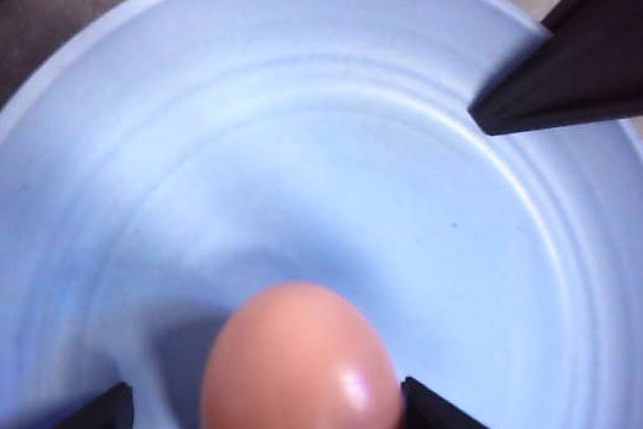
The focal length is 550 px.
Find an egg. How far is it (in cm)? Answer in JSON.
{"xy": [296, 422], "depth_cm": 10.2}
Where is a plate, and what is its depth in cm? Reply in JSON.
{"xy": [296, 152], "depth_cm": 15.5}
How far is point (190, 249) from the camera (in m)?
0.148
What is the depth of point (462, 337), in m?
0.168
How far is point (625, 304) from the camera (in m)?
0.163
